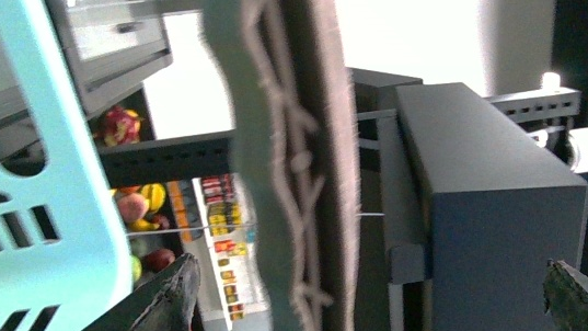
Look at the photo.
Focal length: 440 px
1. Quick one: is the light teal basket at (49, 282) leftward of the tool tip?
yes
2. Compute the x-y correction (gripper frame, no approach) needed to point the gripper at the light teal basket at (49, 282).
Move the gripper 6.4 inches left and 3.8 inches down.
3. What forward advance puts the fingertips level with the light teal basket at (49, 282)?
Estimated 3.9 inches.
